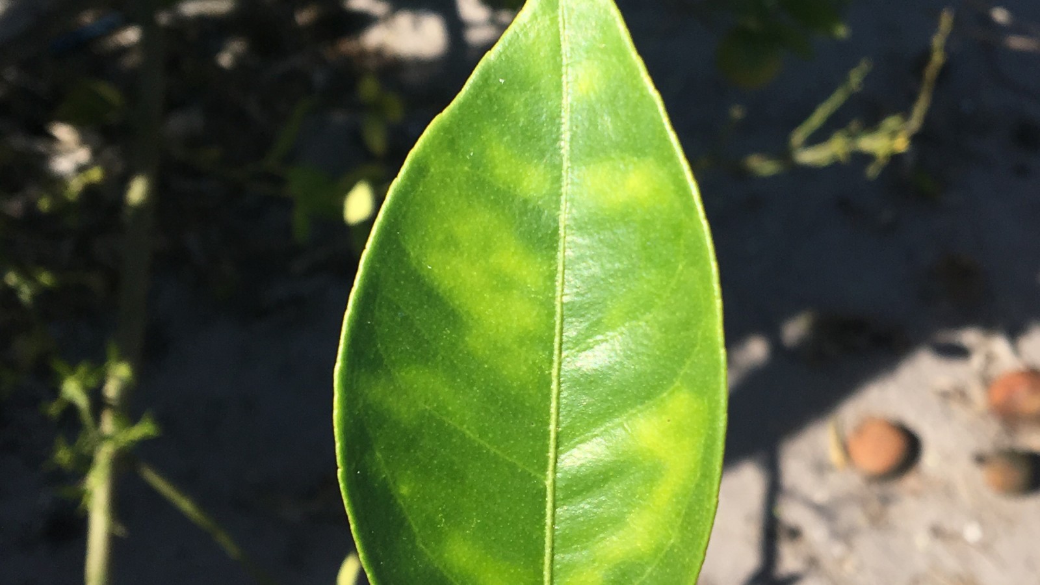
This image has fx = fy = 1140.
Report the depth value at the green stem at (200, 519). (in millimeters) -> 463 millimeters
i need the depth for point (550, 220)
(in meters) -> 0.269 meters
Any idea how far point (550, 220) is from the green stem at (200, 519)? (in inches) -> 10.3 inches
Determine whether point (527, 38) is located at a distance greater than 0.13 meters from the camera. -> Yep
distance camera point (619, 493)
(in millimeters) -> 282 millimeters
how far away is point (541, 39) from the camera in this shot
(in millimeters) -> 256 millimeters
